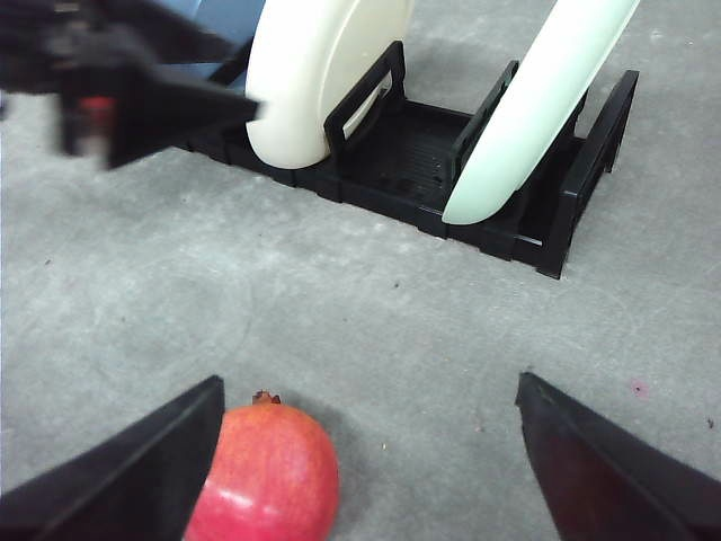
<question>Depth reading at point <491, 330>?</question>
<answer>The camera is separated from point <491, 330> by 34.4cm.</answer>
<question>Could you work out the distance between point <354, 293> and point <491, 330>?</question>
<answer>The distance of point <354, 293> from point <491, 330> is about 10.0cm.</answer>
<question>How far do you reckon point <51, 446> is from point <686, 29>?</question>
<answer>Straight-line distance, point <51, 446> to point <686, 29>: 66.3cm.</answer>
<question>Give an estimate of the distance between point <373, 358> and point <493, 50>.</question>
<answer>The 3D distance between point <373, 358> and point <493, 50> comes to 37.7cm.</answer>
<question>Find the depth of point <686, 29>.</question>
<answer>The scene depth at point <686, 29> is 51.4cm.</answer>
<question>Give me the depth of point <51, 446>.</question>
<answer>Relative to the camera, point <51, 446> sits at a depth of 33.5cm.</answer>
